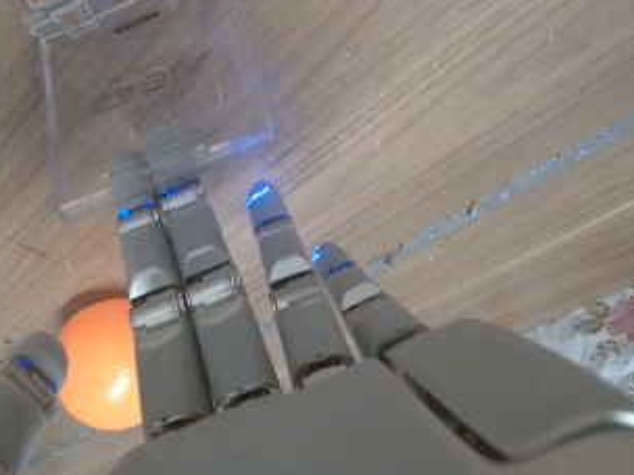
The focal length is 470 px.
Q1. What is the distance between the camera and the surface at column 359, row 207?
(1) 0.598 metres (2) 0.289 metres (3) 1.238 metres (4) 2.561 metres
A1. 2

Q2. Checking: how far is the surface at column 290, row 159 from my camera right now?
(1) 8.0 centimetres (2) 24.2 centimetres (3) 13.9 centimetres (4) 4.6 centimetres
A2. 2

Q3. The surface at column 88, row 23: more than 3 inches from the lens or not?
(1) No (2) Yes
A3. 2

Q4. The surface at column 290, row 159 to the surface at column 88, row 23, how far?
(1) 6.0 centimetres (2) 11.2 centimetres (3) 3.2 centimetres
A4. 2

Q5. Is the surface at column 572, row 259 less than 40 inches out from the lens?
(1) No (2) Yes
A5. 2

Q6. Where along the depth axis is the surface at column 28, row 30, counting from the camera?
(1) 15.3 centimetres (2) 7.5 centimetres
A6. 1

